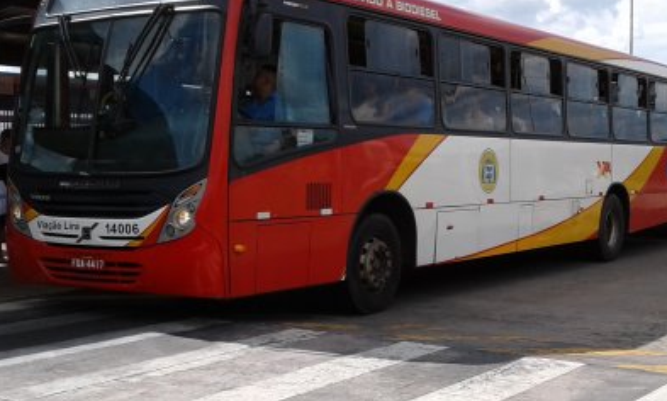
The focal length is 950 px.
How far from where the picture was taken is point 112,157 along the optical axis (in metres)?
8.30

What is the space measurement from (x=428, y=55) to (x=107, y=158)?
3.90 metres

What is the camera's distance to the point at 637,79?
15.8 metres

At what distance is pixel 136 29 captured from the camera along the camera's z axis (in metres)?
8.34

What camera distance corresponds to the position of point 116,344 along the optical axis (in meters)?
8.06

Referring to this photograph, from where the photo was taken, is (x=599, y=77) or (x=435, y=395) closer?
(x=435, y=395)

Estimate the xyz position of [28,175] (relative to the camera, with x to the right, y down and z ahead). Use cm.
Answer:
(-282, -23, 889)

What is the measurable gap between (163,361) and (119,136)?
2.06 m

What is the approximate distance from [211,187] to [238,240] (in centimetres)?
52

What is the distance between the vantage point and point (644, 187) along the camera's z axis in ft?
52.8

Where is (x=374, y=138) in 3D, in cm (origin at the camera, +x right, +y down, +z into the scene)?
(41, -62, 954)

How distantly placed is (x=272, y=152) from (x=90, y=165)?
1.59 metres

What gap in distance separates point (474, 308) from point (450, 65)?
2790 millimetres

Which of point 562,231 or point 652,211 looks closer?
point 562,231

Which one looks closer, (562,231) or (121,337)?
(121,337)

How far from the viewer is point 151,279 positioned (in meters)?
8.10

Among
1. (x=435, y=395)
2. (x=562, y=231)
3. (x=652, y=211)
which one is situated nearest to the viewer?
(x=435, y=395)

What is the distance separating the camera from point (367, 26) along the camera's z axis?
31.4 ft

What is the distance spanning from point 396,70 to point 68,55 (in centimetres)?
330

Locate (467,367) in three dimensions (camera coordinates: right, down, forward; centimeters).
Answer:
(103, 128, 720)

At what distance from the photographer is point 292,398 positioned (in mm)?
6290

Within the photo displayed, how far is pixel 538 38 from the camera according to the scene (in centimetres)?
1276

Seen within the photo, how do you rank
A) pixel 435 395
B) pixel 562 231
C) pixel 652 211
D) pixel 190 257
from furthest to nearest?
pixel 652 211
pixel 562 231
pixel 190 257
pixel 435 395
